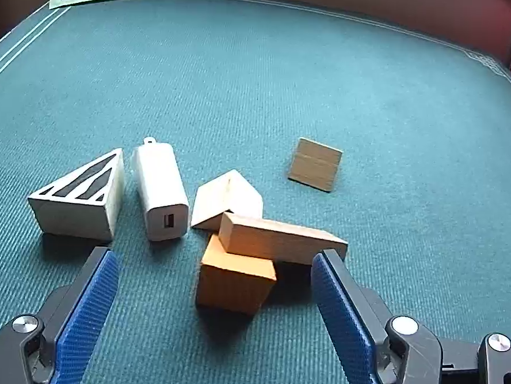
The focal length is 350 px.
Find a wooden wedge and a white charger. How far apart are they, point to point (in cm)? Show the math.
Wooden wedge: pixel (316, 164), depth ≈ 22.0 cm
White charger: pixel (160, 192), depth ≈ 16.7 cm
Gap across the image ≈ 9.2 cm
Depth gap = 22.0 - 16.7 = 5.3 cm
Straight-line distance = √(gap across the image² + depth gap²) = √(9.2² + 5.3²) = 10.6 cm
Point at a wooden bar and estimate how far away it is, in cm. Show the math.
Location: (281, 238)
Edges: (278, 262), (285, 223)
Apparent size = √((285 - 278)² + (262 - 223)²) = 40 px
Actual size ≈ 1.8 cm
Depth = focal length · actual size / apparent size = 350 · 1.8 / 40 = 15.8 cm
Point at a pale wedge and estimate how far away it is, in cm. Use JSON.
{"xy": [227, 198], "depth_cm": 18.3}
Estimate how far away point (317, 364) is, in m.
0.136
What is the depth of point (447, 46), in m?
0.473
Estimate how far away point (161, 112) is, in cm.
26.2
